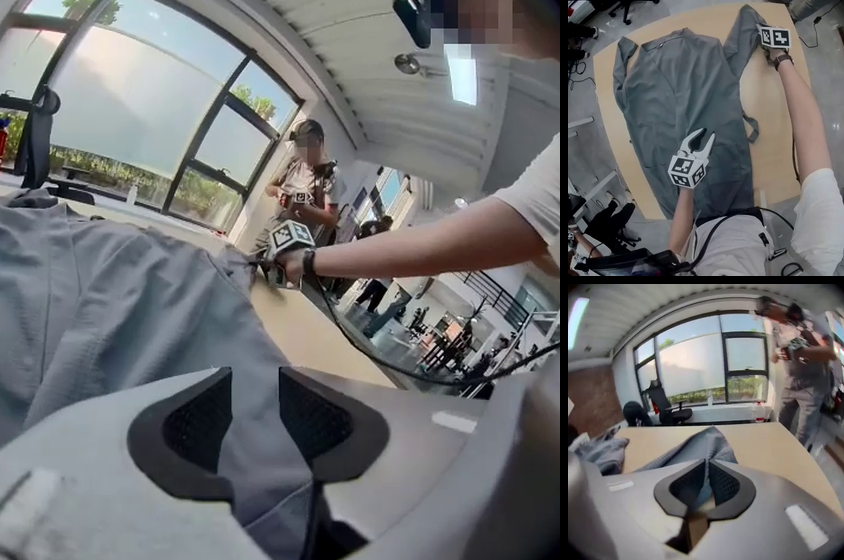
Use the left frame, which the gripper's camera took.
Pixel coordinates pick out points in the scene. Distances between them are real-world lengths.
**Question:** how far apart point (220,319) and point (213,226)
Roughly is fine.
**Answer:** 2.29 m.

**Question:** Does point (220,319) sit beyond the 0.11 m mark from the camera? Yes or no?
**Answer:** Yes.

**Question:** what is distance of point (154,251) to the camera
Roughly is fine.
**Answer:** 0.26 m.

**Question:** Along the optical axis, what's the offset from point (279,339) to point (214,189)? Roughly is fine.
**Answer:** 1.62 m.

